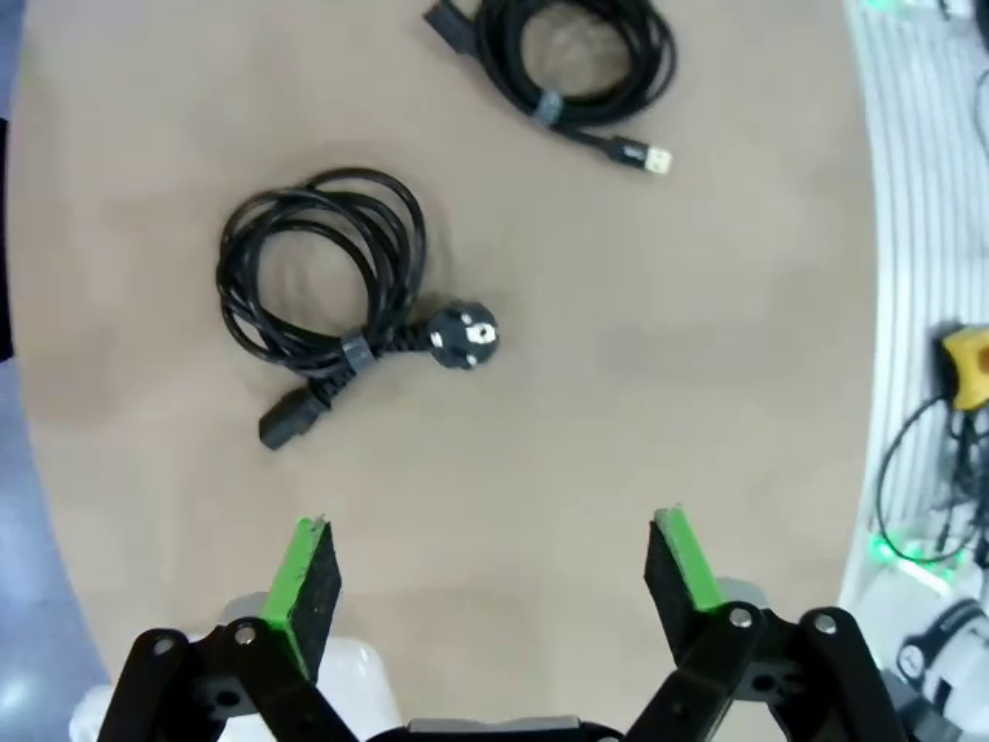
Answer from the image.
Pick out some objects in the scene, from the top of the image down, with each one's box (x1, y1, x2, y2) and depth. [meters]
black power cord: [425, 0, 677, 173]; 0.256 m
black power cord: [216, 168, 499, 450]; 0.284 m
black power cord: [875, 394, 989, 564]; 0.497 m

